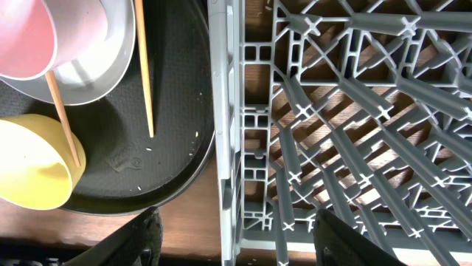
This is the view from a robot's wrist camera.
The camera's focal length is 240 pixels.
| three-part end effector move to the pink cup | Left by 5 inches, up by 3 inches, forward by 4 inches. |
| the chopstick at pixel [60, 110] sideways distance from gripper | Left by 7 inches. |
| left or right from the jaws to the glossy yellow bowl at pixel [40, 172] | Left. |
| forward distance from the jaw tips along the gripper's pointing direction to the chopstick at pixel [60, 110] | 6 inches. |
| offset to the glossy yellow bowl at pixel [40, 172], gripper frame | Left by 10 inches, down by 4 inches, forward by 8 inches. |
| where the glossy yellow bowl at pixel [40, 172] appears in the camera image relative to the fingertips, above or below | Above. |
